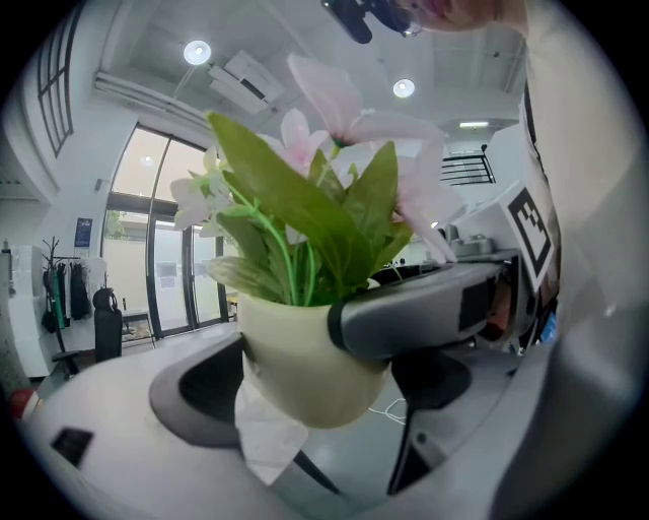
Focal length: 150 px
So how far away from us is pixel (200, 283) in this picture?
about 2.735 m

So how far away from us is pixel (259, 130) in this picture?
about 3.329 m

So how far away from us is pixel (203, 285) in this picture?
about 2.795 m

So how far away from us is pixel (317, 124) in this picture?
about 3.429 m

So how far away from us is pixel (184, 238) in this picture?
about 2.496 m

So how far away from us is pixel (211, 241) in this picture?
about 3.060 m

